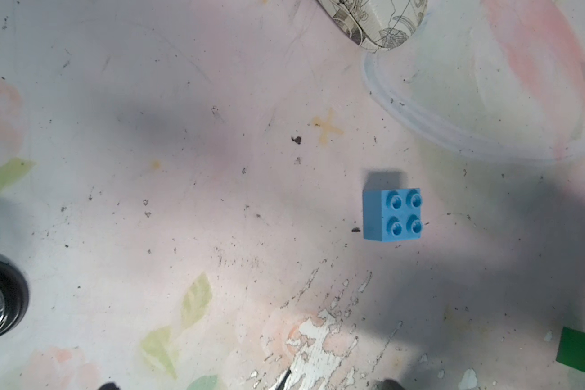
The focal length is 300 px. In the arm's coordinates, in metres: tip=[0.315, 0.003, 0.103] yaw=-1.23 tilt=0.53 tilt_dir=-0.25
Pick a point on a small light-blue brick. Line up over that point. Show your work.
Small light-blue brick: at (389, 218)
Going straight down, the gripper lands at: (201, 296)
Error right in the picture ~ 0.120 m
Error up in the picture ~ 0.042 m
Picture right, in the arm's axes = (cos(yaw), sin(yaw)) = (cos(-1.23), sin(-1.23)) = (0.334, -0.942)
Picture up, in the arm's axes = (-sin(yaw), cos(yaw)) = (0.942, 0.334)
Move = error right * picture right + error up * picture up = 0.120 * (0.334, -0.942) + 0.042 * (0.942, 0.334) = (0.080, -0.099) m
Goal = tip + move = (0.315, 0.003) + (0.080, -0.099) = (0.395, -0.096) m
Length of the move = sqrt(0.080**2 + (-0.099)**2) = 0.127 m
Lined up before the move (within 0.02 m)? 0.127 >= 0.02, so no
